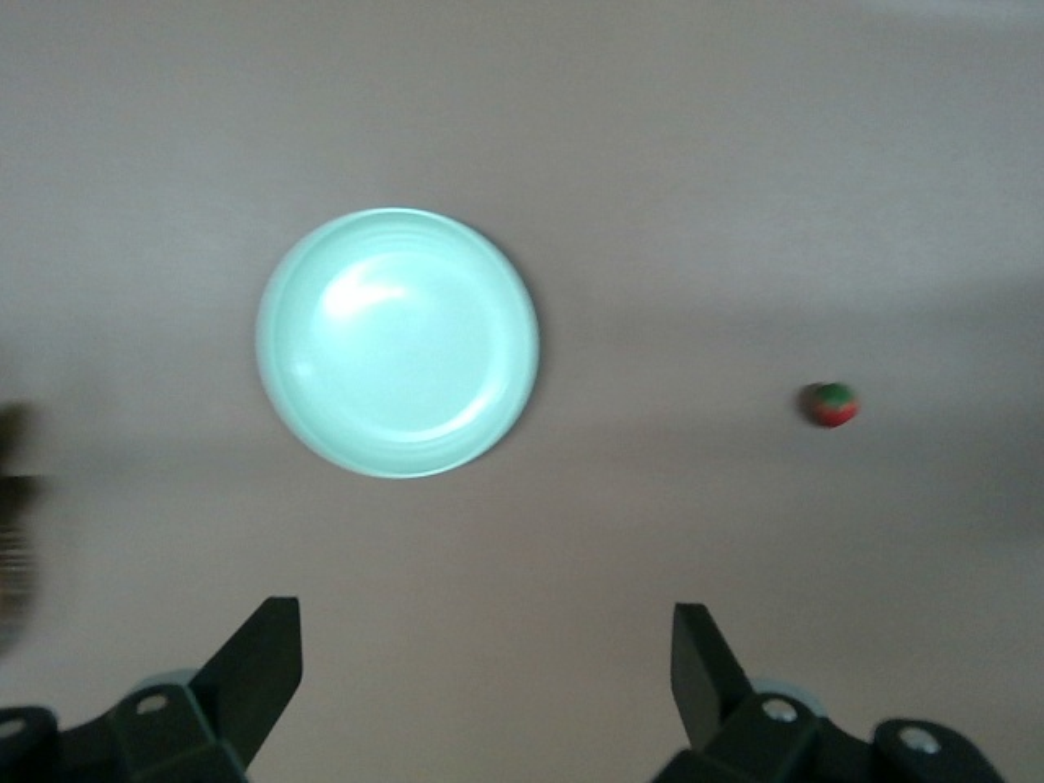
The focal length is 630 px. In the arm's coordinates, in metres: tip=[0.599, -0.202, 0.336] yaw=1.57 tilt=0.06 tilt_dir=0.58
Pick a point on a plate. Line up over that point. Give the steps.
Plate: pixel (398, 343)
Spot straight below the gripper: (499, 422)
Offset right in the picture ≈ -0.075 m
Offset up in the picture ≈ 0.061 m
Picture right, in the arm's axes = (cos(yaw), sin(yaw)) = (cos(1.57), sin(1.57)) = (0.001, 1.000)
Picture up, in the arm's axes = (-sin(yaw), cos(yaw)) = (-1.000, 0.001)
Move = offset right × picture right + offset up × picture up = -0.075 × (0.001, 1.000) + 0.061 × (-1.000, 0.001) = (-0.061, -0.075) m
Target = tip + move = (0.599, -0.202) + (-0.061, -0.075) = (0.538, -0.277) m
Length of the move = √((-0.061)² + (-0.075)²) = 0.097 m
Lined up to begin with (within 0.02 m)? 0.097 ≥ 0.02, so no
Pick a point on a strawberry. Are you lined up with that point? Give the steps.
Strawberry: pixel (829, 405)
Spot straight below the gripper: (499, 422)
Offset right in the picture ≈ 0.257 m
Offset up in the picture ≈ 0.005 m
Picture right, in the arm's axes = (cos(yaw), sin(yaw)) = (cos(1.57), sin(1.57)) = (0.001, 1.000)
Picture up, in the arm's axes = (-sin(yaw), cos(yaw)) = (-1.000, 0.001)
Move = offset right × picture right + offset up × picture up = 0.257 × (0.001, 1.000) + 0.005 × (-1.000, 0.001) = (-0.005, 0.257) m
Target = tip + move = (0.599, -0.202) + (-0.005, 0.257) = (0.594, 0.055) m
Length of the move = √((-0.005)² + 0.257²) = 0.257 m
Lined up (within 0.02 m)? 0.257 ≥ 0.02, so no
